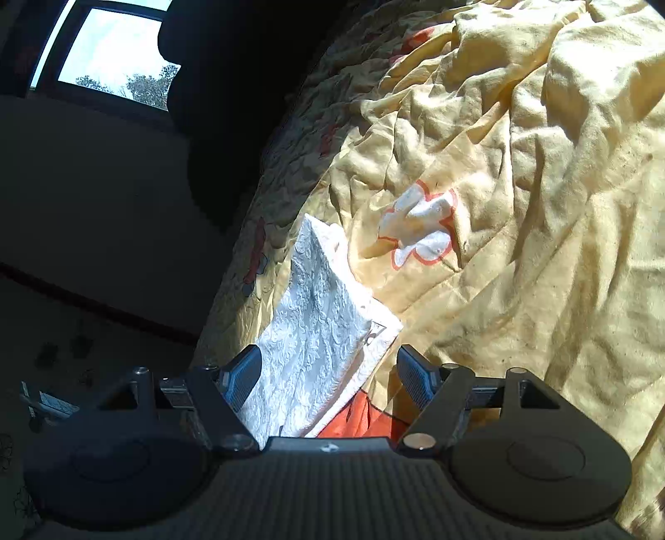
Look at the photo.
Say which is more distant from the camera: the spot at (x=475, y=179) or the spot at (x=138, y=253).

The spot at (x=138, y=253), by depth.

Can you tell me whether the spot at (x=279, y=489) or the spot at (x=430, y=314) is closer to the camera?

The spot at (x=279, y=489), by the look of it.

Guess how far the spot at (x=380, y=217) is from the lens. [cm]

Its depth is about 24.8 centimeters.

distance camera the spot at (x=136, y=185)
[cm]

Maybe 133.8 centimeters.

please estimate depth for the spot at (x=102, y=220)
[cm]

Close to 136.8 centimeters.

I need the actual distance from the spot at (x=136, y=185) to the spot at (x=138, y=253), not the on-screen one. [cm]

39.4 centimeters or so.

